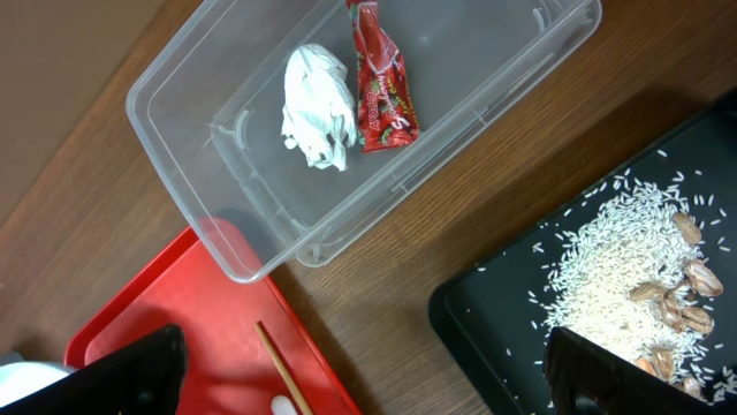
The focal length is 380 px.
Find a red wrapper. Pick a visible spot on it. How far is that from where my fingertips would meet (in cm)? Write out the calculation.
Where the fingertips would meet: pixel (364, 343), depth: about 9.5 cm
Red wrapper: pixel (387, 119), depth: about 29.9 cm
Forward = object depth - fingertip depth = 29.9 - 9.5 = 20.4 cm
Right of the fingertips: about 1.8 cm
Down from the fingertips: about -10.4 cm
Distance = sqrt(forward^2 + right^2 + down^2) = sqrt(20.4^2 + 1.8^2 + (-10.4)^2) = 23.0 cm
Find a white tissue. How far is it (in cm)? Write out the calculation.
Position in the image: (318, 105)
Edges: (317, 166), (323, 47)
Span in the image = sqrt((323 - 317)^2 + (166 - 47)^2) = 119 px
Physical span: about 10.0 cm
Distance from the camera = focal length * physical span / span in the image = 380 * 10.0 / 119 = 31.9 cm
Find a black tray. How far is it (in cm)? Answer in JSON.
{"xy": [481, 310], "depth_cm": 30.6}
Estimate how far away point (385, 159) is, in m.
0.329
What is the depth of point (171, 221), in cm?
40.4
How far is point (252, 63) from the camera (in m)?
0.349
